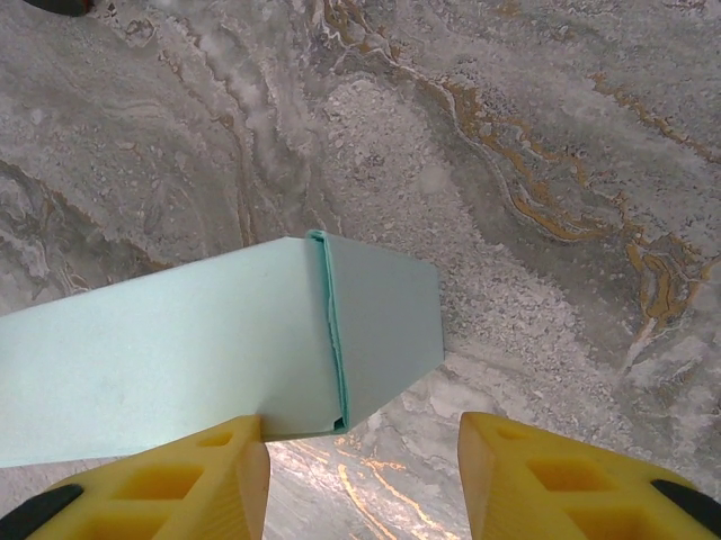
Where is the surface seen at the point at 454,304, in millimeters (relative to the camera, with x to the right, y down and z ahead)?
(38, 14, 180)

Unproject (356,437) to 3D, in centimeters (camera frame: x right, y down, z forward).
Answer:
(-0.2, 7.3, 19.3)

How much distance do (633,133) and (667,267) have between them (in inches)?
1.97

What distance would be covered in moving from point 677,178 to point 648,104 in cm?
2.9

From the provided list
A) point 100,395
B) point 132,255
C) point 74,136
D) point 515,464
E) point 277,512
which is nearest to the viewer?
point 515,464

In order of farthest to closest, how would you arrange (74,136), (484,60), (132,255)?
(74,136), (132,255), (484,60)

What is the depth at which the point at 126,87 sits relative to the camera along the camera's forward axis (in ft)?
0.828

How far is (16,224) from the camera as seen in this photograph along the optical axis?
28.2 centimetres

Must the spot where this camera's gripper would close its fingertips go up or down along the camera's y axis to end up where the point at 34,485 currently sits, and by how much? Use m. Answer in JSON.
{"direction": "down", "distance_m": 0.096}

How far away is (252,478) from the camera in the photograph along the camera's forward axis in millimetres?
79

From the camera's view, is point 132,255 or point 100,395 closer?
point 100,395

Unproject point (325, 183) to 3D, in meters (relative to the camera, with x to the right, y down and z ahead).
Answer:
(-0.017, -0.040, 0.204)

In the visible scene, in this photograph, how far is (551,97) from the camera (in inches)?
6.69

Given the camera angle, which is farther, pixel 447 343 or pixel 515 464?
pixel 447 343

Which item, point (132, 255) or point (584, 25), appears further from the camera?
point (132, 255)

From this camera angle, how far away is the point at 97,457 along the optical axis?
11.0cm

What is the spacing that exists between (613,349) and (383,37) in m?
0.161

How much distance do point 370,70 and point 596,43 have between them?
0.091 meters

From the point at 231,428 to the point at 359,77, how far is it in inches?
6.57

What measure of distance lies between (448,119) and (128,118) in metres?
0.184

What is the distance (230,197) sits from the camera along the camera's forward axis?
0.729 feet

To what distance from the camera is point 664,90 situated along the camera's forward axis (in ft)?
0.513

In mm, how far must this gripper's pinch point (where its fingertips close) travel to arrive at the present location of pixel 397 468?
105

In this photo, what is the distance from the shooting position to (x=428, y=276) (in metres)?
0.169

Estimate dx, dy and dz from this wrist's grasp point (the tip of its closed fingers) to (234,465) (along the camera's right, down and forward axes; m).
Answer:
(-0.022, -0.004, -0.022)

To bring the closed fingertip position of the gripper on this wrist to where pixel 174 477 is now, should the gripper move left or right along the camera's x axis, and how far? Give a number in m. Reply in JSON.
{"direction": "left", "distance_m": 0.032}

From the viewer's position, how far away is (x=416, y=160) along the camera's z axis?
0.618 feet
